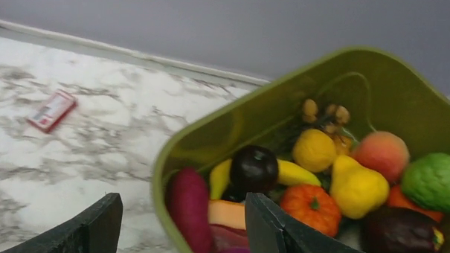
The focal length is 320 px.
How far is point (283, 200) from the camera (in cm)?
42.1
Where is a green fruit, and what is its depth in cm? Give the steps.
Position in the image: (436, 184)
Edges: (432, 209), (443, 153)
Span in the image = √((443 − 432)² + (209 − 153)²) = 57 px
Actual span ≈ 6.9 cm
Distance = focal length × actual span / span in the image = 320 × 6.9 / 57 = 38.7 cm
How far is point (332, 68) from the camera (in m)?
0.429
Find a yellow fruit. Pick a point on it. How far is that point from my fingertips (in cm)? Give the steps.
Where the fingertips would meet: pixel (183, 199), depth ≈ 14.9 cm
Yellow fruit: pixel (313, 149), depth ≈ 43.2 cm
Forward = object depth − fingertip depth = 43.2 − 14.9 = 28.3 cm
Right of the fingertips ≈ 16.1 cm
Down from the fingertips ≈ -3.1 cm
Straight-line distance = √(forward² + right² + down²) = √(28.3² + 16.1² + (-3.1)²) = 32.7 cm
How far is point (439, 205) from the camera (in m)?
0.384
